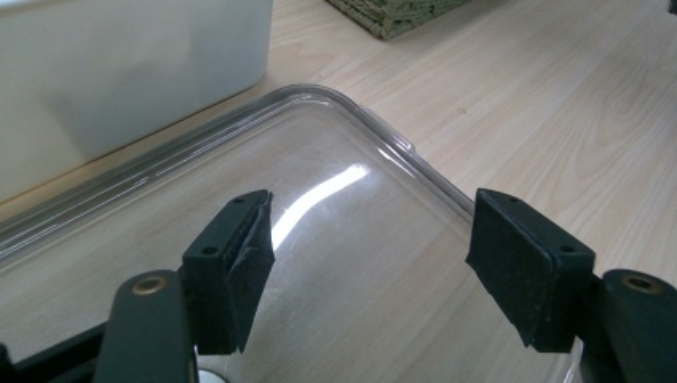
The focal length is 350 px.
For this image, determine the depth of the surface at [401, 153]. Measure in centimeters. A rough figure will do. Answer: 19 centimeters
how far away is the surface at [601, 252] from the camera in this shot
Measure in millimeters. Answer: 183 millimeters
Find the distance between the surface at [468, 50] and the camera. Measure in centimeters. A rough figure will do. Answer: 27 centimeters
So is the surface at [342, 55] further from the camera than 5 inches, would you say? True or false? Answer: True
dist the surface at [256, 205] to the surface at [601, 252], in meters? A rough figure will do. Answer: 0.19 meters
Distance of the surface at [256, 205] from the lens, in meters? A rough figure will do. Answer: 0.09 meters
